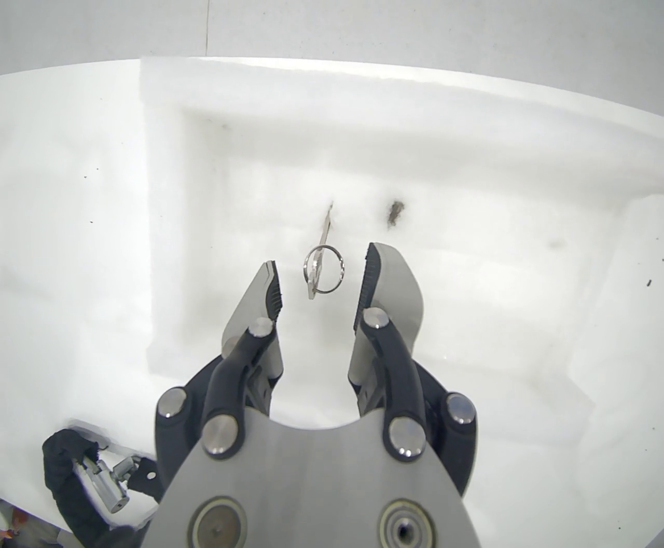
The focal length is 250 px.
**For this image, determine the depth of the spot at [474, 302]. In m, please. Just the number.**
0.152

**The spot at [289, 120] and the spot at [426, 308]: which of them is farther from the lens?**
spot at [426, 308]

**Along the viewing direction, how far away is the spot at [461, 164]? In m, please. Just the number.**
0.127

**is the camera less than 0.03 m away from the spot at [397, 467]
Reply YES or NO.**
NO.

